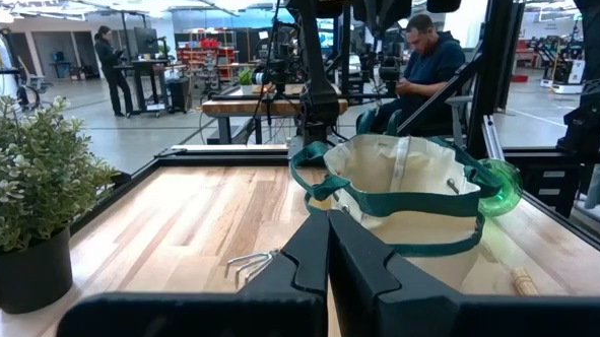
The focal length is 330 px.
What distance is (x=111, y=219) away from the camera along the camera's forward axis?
53.5 centimetres

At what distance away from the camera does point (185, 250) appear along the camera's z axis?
0.45 m

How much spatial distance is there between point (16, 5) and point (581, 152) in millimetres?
5246

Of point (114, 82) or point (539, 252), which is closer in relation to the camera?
point (539, 252)

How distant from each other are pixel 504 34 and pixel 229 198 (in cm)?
63.7

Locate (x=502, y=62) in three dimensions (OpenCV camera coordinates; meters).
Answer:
(0.421, -0.221, 0.684)

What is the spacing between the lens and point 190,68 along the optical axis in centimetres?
417.3

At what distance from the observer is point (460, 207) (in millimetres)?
270

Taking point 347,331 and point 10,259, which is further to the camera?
point 10,259

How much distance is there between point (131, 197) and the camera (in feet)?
2.02

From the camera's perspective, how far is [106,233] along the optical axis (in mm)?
494

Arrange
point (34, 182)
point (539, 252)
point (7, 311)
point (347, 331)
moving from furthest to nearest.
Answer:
1. point (539, 252)
2. point (7, 311)
3. point (34, 182)
4. point (347, 331)

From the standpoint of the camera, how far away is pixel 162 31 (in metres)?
4.23

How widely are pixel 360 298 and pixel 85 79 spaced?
558.8cm

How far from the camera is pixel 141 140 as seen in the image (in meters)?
3.22

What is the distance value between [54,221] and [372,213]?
324mm

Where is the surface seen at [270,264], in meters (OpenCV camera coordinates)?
(-0.006, 0.021, 0.070)

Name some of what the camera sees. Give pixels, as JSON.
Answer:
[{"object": "person", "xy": [423, 59]}]
